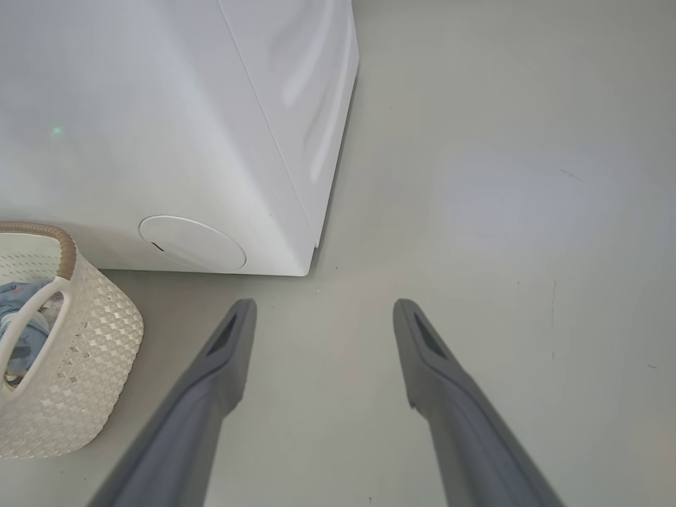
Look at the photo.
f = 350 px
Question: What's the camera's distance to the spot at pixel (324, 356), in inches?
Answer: About 13.0 inches.

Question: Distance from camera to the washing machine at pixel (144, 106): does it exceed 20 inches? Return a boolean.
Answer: False

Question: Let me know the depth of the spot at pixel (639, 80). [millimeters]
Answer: About 447 millimeters.

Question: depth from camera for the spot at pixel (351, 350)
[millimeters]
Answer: About 328 millimeters.

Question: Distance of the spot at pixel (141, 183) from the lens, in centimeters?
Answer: About 26.0 centimeters.

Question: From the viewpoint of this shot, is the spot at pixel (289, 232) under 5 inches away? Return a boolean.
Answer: False

